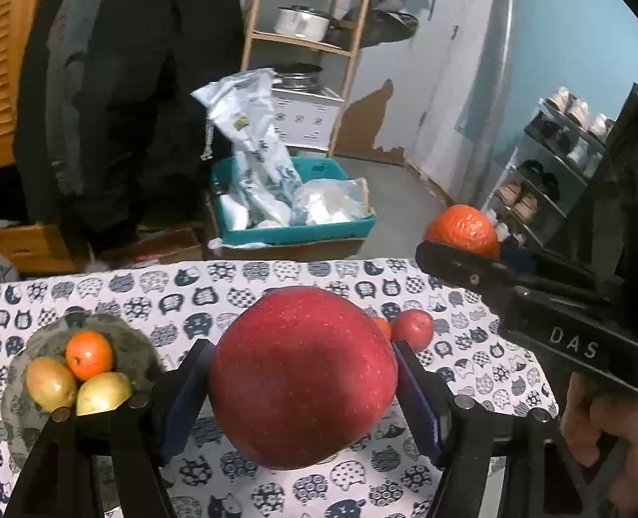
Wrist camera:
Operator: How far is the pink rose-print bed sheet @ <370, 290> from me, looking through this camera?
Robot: This image doesn't seem to have a pink rose-print bed sheet in it.
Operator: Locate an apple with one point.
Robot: <301, 381>
